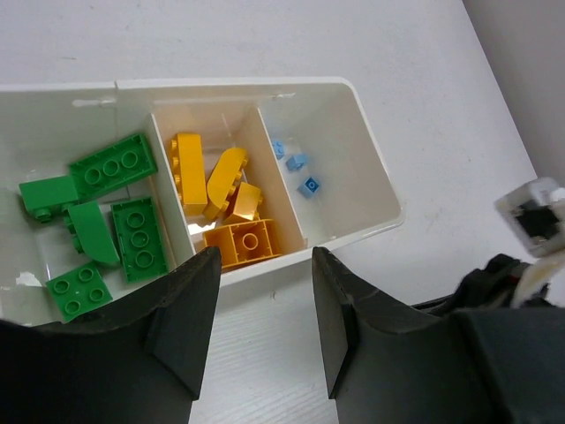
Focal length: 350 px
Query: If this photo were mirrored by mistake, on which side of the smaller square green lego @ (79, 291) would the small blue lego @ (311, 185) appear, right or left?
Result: left
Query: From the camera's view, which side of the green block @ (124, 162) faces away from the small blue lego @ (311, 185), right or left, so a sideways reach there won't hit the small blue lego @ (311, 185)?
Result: left
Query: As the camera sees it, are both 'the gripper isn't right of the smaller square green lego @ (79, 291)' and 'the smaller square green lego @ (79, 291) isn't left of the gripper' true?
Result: no
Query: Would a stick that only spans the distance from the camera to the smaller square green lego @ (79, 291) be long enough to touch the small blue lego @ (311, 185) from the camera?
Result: no
